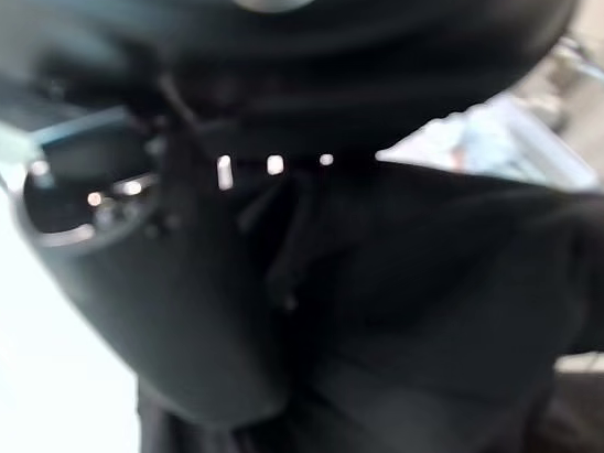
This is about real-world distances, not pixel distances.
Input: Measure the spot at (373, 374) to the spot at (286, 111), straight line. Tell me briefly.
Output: Looks like 6.7 centimetres.
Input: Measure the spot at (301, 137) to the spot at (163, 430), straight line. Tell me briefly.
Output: Looks like 9.1 centimetres.
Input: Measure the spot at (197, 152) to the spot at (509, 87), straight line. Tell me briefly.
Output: Looks like 6.2 centimetres.
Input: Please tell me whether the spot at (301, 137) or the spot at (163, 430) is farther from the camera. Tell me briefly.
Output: The spot at (163, 430), it's more distant.
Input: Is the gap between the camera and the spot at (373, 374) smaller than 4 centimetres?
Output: No.
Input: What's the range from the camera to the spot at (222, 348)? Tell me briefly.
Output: That's 7.2 centimetres.
